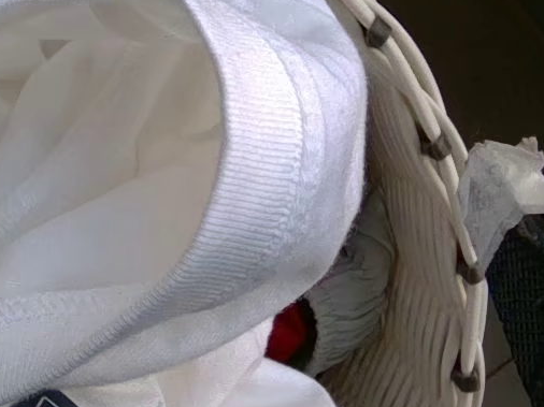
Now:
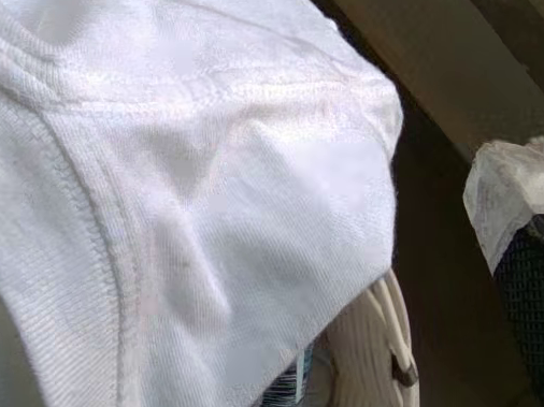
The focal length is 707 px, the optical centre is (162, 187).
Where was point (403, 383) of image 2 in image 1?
[468, 280]
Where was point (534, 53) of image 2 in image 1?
out of view
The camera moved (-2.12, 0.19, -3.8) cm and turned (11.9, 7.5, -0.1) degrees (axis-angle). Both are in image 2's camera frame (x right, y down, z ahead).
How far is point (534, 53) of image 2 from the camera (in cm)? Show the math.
Same point in image 1: out of view, so can't triangulate
Estimated depth ≈ 34.4 cm
